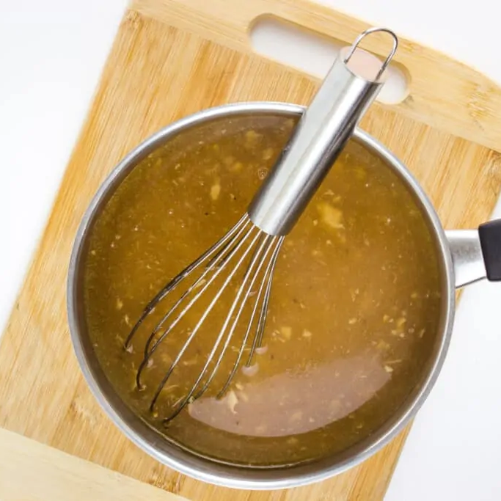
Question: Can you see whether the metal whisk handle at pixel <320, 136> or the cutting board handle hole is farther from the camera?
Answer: cutting board handle hole

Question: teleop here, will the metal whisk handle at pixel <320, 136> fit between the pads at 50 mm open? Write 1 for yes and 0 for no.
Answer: 1

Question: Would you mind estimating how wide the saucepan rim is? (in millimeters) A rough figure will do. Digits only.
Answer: 180

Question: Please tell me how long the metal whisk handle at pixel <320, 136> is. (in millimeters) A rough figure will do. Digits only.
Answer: 100

